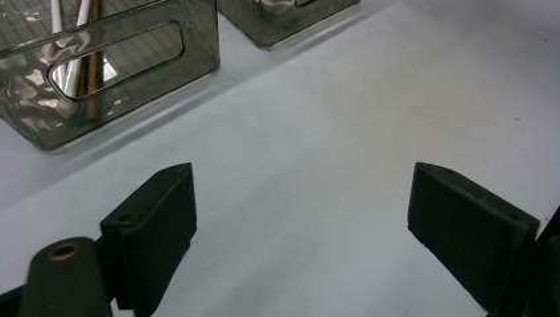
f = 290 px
(1) Range to the spot at (x=354, y=293)? Use centimetres. No need to be exact.
Solution: 18 centimetres
(2) Given 50 centimetres, is the bare white table at (x=344, y=132) nearer the camera than that?
Solution: Yes
(3) I'm checking: the spot at (x=276, y=75) further than 10 centimetres from the camera?
Solution: Yes
(4) the spot at (x=332, y=156) vs the spot at (x=86, y=287), which is further away
Solution: The spot at (x=332, y=156)
(5) What's the camera depth reading for the spot at (x=243, y=233)? Use centimetres. No need to be exact.
Solution: 19 centimetres
(6) Please report the distance between the lens and the spot at (x=200, y=123). Use centimetres. No need to be exact.
Solution: 22 centimetres
(7) depth of the spot at (x=97, y=126)
Use centimetres. No need to be exact.
Solution: 21 centimetres
